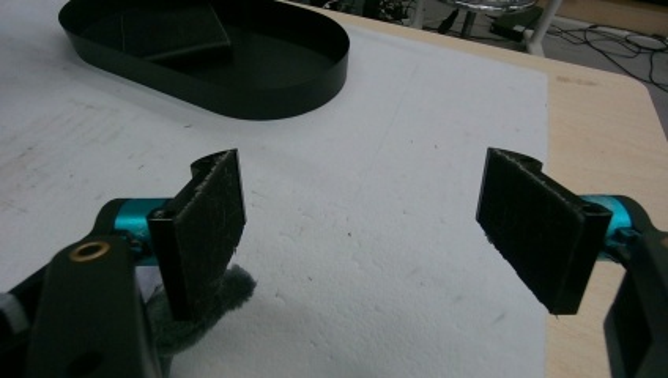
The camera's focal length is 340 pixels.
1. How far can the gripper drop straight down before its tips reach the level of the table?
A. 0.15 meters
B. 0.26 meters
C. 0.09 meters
C.
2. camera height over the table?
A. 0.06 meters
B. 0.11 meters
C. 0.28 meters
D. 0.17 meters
D.
